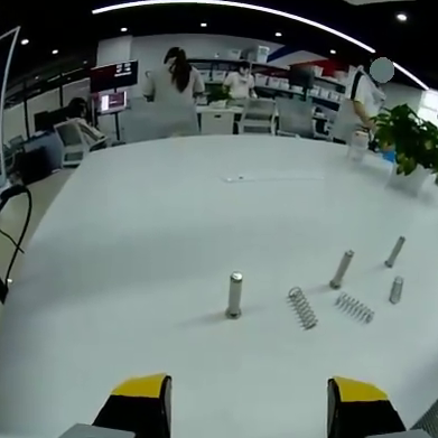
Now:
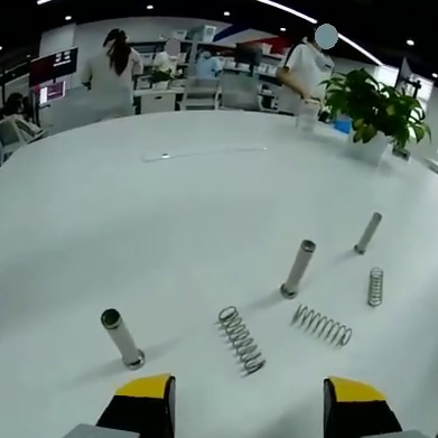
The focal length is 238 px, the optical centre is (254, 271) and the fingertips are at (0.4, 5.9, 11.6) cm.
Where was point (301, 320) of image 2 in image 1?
[342, 303]
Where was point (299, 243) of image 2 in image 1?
[343, 252]
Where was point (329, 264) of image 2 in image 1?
[365, 271]
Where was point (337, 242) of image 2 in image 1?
[373, 255]
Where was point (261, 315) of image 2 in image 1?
[313, 297]
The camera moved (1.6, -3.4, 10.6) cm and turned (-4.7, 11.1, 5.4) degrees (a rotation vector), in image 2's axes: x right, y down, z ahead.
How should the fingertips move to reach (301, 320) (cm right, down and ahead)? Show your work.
Match in image 1: (342, 303)
Lens distortion: small
With the camera's turn undone = (342, 303) rotated by (4.7, -11.1, -5.4) degrees = (294, 276)
Parallax in y = 276 - 320 = -44 px
Pixels from centre = 276 - 271 = 5 px
Depth = (focal length * move down - pixels from centre * move ahead) / parallax = (238 * (-3.4) - 5 * 10.6) / (-44) = (-809.2 - 53) / (-44) = -862.2 / (-44) = 19.6 cm
Right of the camera ~ 4.0 cm
Down from the camera ~ 4.2 cm
From the fingertips = (right, down, depth) - fingertips = (4.0, 4.2, 19.6) - (0.4, 5.9, 11.6) = (3.6, -1.7, 8.0) cm
Between the fingers? no
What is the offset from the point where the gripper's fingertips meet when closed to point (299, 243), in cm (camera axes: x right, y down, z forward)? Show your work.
Match in image 1: (343, 252)
Lens distortion: too large to triangulate
Depth by eye ~ 27.7 cm
Right of the camera ~ 5.4 cm
Down from the camera ~ -3.3 cm
From the fingertips = (right, down, depth) - fingertips = (5.4, -3.3, 27.7) - (0.4, 5.9, 11.6) = (5.0, -9.2, 16.1) cm
Between the fingers? no
